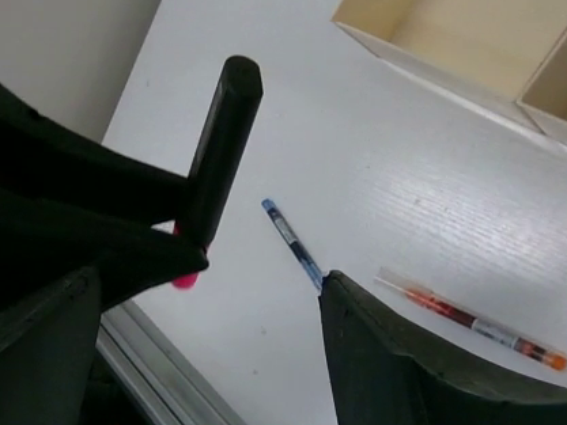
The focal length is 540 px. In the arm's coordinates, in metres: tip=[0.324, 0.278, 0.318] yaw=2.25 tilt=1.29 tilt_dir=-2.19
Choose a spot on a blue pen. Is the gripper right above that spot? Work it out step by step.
Blue pen: at (301, 251)
Going straight down, the gripper lands at: (523, 341)
Error right in the image ≈ -0.174 m
Error up in the image ≈ 0.089 m
Image right, in the arm's axes = (cos(yaw), sin(yaw)) = (cos(2.25), sin(2.25)) = (-0.628, 0.778)
Image up, in the arm's axes = (-sin(yaw), cos(yaw)) = (-0.778, -0.628)
Move = error right × image right + error up × image up = -0.174 × (-0.628, 0.778) + 0.089 × (-0.778, -0.628) = (0.040, -0.191) m
Goal = tip + move = (0.324, 0.278) + (0.040, -0.191) = (0.364, 0.087) m
Length of the move = √(0.040² + (-0.191)²) = 0.195 m
Lined up (within 0.02 m)? 0.195 ≥ 0.02, so no
